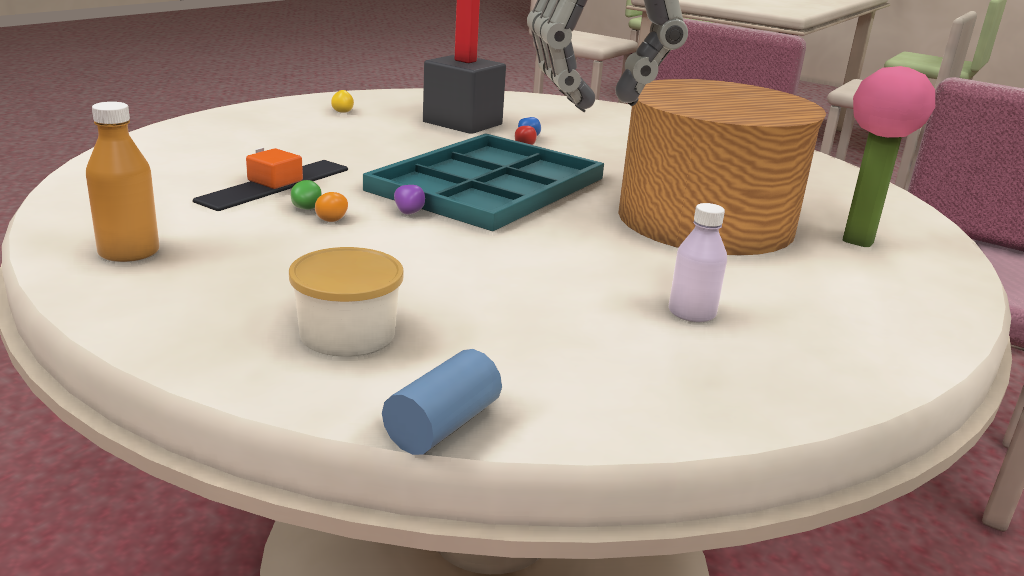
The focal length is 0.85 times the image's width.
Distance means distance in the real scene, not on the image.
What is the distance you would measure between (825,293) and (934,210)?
45.7cm

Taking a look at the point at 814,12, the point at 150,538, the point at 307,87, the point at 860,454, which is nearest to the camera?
the point at 860,454

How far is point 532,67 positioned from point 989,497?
463.3 centimetres

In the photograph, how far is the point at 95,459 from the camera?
1884 mm

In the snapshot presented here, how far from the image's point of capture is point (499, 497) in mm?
741

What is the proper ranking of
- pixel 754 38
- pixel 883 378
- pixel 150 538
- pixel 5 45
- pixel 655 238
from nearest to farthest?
pixel 883 378 < pixel 655 238 < pixel 150 538 < pixel 754 38 < pixel 5 45

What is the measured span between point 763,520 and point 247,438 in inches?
18.25

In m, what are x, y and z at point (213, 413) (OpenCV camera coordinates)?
(-0.266, 0.112, 0.779)

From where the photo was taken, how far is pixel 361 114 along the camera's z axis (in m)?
1.714

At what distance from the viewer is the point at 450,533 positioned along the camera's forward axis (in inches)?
29.29

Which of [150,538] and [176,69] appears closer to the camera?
[150,538]

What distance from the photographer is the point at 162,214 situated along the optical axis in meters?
1.181

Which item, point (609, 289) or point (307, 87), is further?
point (307, 87)

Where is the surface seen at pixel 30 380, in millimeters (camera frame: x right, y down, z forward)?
(-504, 97, 916)

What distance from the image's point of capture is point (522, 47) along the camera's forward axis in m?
6.653

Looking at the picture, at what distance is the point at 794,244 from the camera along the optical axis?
4.067 feet

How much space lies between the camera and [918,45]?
573.9 cm

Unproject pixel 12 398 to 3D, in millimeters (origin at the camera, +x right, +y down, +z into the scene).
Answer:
(-1179, 261, 2067)

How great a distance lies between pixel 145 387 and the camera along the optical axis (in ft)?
2.655

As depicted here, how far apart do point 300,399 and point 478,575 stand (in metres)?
0.853

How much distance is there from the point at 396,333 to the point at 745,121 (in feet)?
1.753

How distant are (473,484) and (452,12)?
305.95 inches

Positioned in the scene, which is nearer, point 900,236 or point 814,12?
point 900,236
